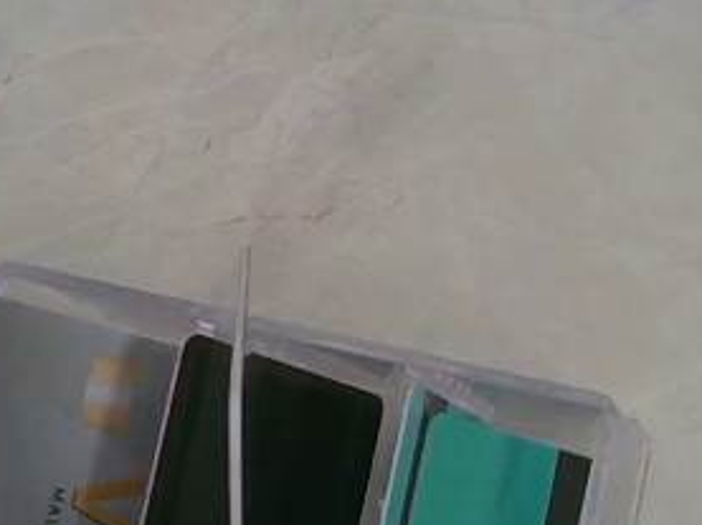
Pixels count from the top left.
Question: Does the surface at (24, 422) sit beyond the 6 centimetres mark from the camera?
Answer: Yes

Question: How far away does the surface at (100, 163) sit from the point where this was shot? In centimetres, please. Say it as you would aloud.
Answer: Twenty-two centimetres

Question: How far does the surface at (168, 163) sit from the surface at (637, 130)? In centimetres, please. Say it as you would aloud.
Answer: Ten centimetres

Question: How far from the camera would you say the surface at (125, 498) is? In centimetres, please. Say it as you would aloud.
Answer: Sixteen centimetres

Question: dist the surface at (125, 498) to the surface at (100, 163)? In centimetres, please. Say it as you would aloud.
Answer: Nine centimetres

Question: What's the distance to the surface at (548, 440) from the camera position? In centimetres, please. Say it as you would aloud.
Answer: Twenty centimetres

Question: quick q: the surface at (168, 163) under 10 centimetres from the cam?
Answer: No

